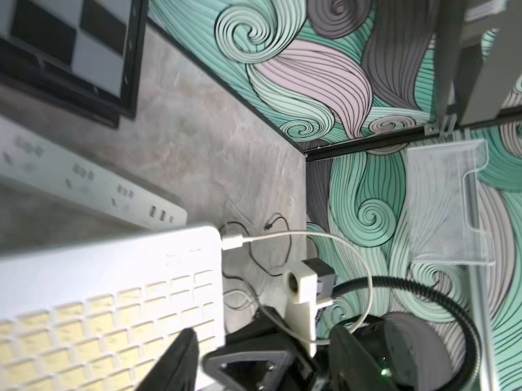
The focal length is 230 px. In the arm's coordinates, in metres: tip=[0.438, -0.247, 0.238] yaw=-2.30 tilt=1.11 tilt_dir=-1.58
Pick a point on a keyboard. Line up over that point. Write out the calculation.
Keyboard: at (62, 323)
Going straight down, the gripper lands at: (119, 299)
Gap right in the picture ~ -0.026 m
Gap up in the picture ~ -0.011 m
Picture right, in the arm's axes = (cos(yaw), sin(yaw)) = (cos(-2.30), sin(-2.30)) = (-0.666, -0.746)
Picture up, in the arm's axes = (-sin(yaw), cos(yaw)) = (0.746, -0.666)
Move = gap right * picture right + gap up * picture up = -0.026 * (-0.666, -0.746) + (-0.011) * (0.746, -0.666) = (0.009, 0.027) m
Target = tip + move = (0.438, -0.247) + (0.009, 0.027) = (0.447, -0.220) m
Length of the move = sqrt(0.009**2 + 0.027**2) = 0.028 m
Lined up before the move (within 0.02 m)? 0.028 >= 0.02, so no
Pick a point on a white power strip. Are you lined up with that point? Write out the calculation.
White power strip: at (118, 197)
Going straight down, the gripper lands at: (119, 299)
Gap right in the picture ~ 0.032 m
Gap up in the picture ~ 0.084 m
Picture right, in the arm's axes = (cos(yaw), sin(yaw)) = (cos(-2.30), sin(-2.30)) = (-0.666, -0.746)
Picture up, in the arm's axes = (-sin(yaw), cos(yaw)) = (0.746, -0.666)
Move = gap right * picture right + gap up * picture up = 0.032 * (-0.666, -0.746) + 0.084 * (0.746, -0.666) = (0.041, -0.080) m
Target = tip + move = (0.438, -0.247) + (0.041, -0.080) = (0.479, -0.327) m
Length of the move = sqrt(0.041**2 + (-0.080)**2) = 0.090 m
Lined up (within 0.02 m)? 0.090 >= 0.02, so no
